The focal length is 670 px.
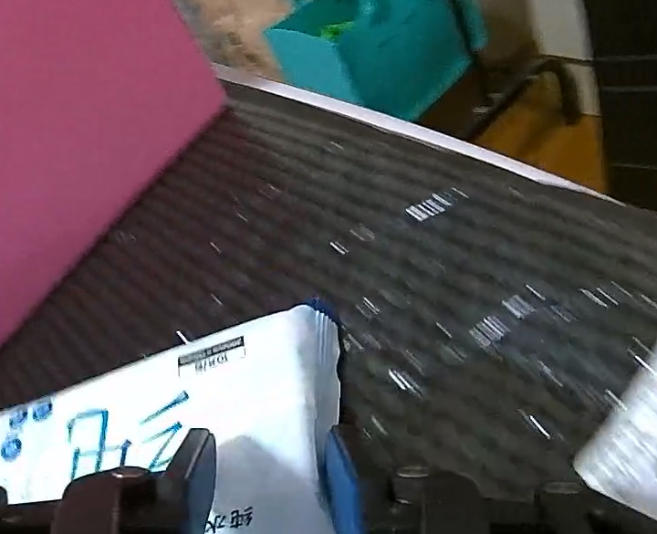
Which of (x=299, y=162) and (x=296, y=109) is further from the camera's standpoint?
(x=296, y=109)

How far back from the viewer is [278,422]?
0.149 m

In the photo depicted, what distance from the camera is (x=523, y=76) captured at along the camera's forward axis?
102.3 cm

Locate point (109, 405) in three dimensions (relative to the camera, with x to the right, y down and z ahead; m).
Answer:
(-0.058, 0.037, 0.173)

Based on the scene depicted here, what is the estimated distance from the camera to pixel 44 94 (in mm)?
241

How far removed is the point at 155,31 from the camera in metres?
0.268

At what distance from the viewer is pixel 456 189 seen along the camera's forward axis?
221 millimetres

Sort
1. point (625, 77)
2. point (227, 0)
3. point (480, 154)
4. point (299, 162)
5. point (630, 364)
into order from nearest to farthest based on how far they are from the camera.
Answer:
point (630, 364) < point (480, 154) < point (299, 162) < point (625, 77) < point (227, 0)

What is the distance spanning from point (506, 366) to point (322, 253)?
79 mm

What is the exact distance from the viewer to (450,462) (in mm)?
163

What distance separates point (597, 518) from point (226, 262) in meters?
0.177

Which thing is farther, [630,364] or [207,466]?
[630,364]

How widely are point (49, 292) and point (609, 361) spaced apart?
22.1cm

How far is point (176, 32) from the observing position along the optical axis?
275 millimetres

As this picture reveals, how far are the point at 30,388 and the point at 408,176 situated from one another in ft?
0.530

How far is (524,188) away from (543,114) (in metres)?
1.022

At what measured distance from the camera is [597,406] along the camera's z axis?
15.3 centimetres

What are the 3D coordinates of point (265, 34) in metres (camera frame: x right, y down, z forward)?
(-0.091, -0.356, 0.998)

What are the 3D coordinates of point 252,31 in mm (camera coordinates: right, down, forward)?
(-123, -398, 1099)

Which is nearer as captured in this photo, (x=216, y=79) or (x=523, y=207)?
(x=523, y=207)

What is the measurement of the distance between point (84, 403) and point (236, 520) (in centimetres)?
6.4

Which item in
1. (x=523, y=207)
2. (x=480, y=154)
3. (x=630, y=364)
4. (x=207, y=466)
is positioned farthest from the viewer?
(x=480, y=154)

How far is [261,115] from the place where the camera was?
0.969 ft
